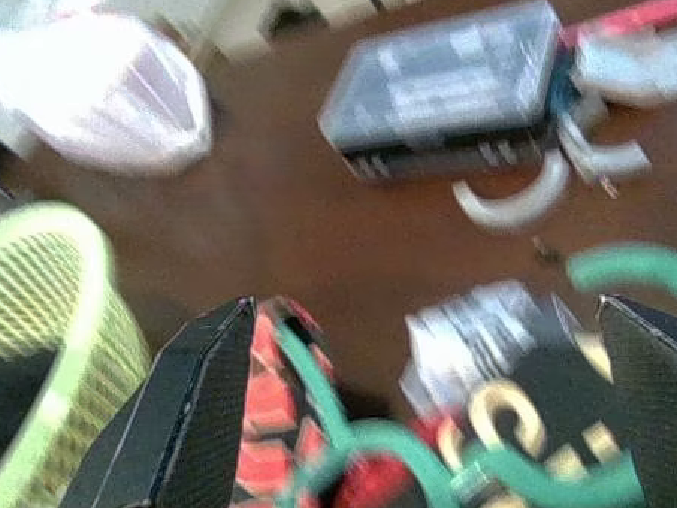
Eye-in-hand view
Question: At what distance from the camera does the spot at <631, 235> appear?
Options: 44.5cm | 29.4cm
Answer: 29.4cm

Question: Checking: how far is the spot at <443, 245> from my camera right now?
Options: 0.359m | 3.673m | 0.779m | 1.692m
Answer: 0.359m

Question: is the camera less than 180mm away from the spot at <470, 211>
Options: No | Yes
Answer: No

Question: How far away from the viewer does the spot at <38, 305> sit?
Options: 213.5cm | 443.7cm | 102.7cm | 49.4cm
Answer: 49.4cm

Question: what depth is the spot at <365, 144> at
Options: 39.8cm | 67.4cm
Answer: 39.8cm

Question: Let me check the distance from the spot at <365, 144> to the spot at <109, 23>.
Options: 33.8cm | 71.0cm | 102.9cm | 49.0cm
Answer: 33.8cm

